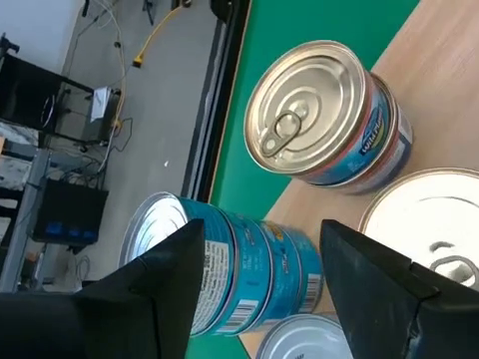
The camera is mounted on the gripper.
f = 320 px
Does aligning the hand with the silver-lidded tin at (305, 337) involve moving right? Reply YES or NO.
YES
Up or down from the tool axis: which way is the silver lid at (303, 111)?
up
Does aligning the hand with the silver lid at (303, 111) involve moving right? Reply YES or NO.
YES
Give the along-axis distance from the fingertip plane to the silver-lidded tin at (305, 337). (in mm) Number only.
44
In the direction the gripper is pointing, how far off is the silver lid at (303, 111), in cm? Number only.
9.6
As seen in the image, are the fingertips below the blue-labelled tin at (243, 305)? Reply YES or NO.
NO
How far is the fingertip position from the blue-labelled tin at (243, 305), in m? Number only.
0.096
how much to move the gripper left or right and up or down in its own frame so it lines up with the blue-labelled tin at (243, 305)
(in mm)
3 to the left and 77 down
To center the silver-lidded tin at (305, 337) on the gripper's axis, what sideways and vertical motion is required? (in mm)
32 to the right and 88 down
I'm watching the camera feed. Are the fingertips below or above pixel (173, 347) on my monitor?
above
